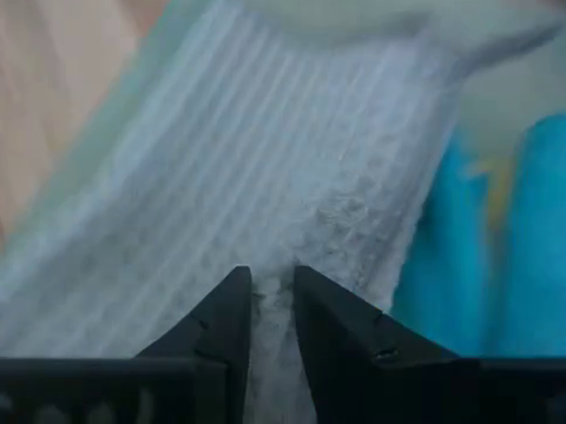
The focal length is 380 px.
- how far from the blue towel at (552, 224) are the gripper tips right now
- 9.2 centimetres
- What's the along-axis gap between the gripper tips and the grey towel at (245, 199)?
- 6.7 centimetres
